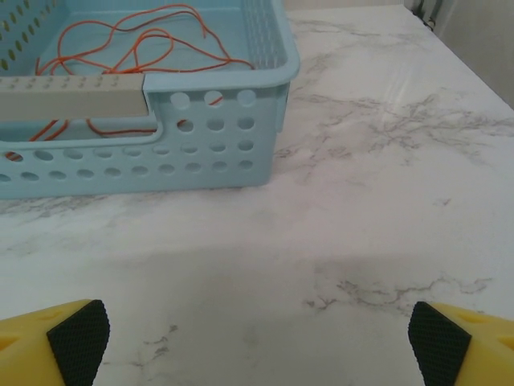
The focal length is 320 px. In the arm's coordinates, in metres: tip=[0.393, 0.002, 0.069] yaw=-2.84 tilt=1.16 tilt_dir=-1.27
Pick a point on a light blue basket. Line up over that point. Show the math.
Light blue basket: at (222, 149)
Where the gripper would land: (258, 364)
Error right in the picture ≈ -0.019 m
Error up in the picture ≈ 0.093 m
Picture right, in the arm's axes = (cos(yaw), sin(yaw)) = (cos(-2.84), sin(-2.84)) = (-0.955, -0.297)
Picture up, in the arm's axes = (-sin(yaw), cos(yaw)) = (0.297, -0.955)
Move = error right × picture right + error up × picture up = -0.019 × (-0.955, -0.297) + 0.093 × (0.297, -0.955) = (0.046, -0.083) m
Target = tip + move = (0.393, 0.002) + (0.046, -0.083) = (0.439, -0.081) m
Length of the move = √(0.046² + (-0.083)²) = 0.095 m
Lined up already (within 0.02 m)? 0.095 ≥ 0.02, so no
